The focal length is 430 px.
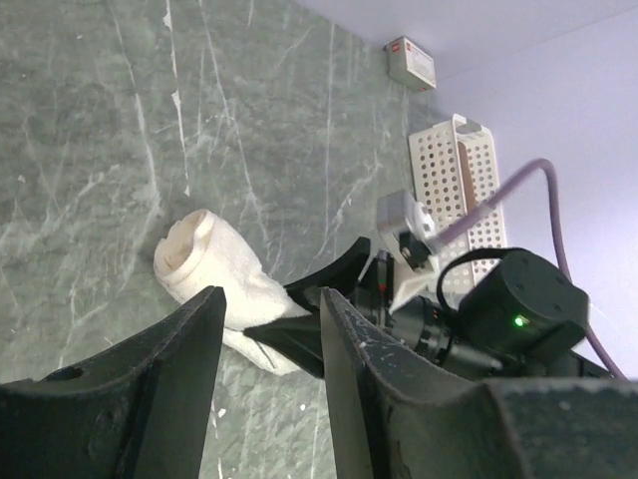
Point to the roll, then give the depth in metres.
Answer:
(199, 255), 0.314 metres

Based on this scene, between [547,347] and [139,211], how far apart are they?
0.32 meters

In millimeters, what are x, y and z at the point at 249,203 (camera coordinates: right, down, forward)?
(-72, -37, 438)

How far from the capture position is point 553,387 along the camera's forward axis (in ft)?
0.12

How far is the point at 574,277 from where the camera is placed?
0.78 meters

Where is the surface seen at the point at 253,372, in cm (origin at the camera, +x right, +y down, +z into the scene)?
(-6.4, 13.0, 41.5)

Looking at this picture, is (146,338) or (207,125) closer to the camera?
(146,338)

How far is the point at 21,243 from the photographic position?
269 mm

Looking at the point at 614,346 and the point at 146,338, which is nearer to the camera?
the point at 146,338

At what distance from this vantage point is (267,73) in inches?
18.97

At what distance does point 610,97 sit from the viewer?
738 millimetres

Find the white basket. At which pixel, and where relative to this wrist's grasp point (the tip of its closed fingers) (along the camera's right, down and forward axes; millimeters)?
[455,170], offset (229, -127, 544)

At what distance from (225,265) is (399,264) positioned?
12.8 cm

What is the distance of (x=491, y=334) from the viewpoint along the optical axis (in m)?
0.31

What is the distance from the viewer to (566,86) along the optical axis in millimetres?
774

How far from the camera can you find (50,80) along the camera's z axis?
0.29 meters

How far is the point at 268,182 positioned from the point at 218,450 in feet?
0.88
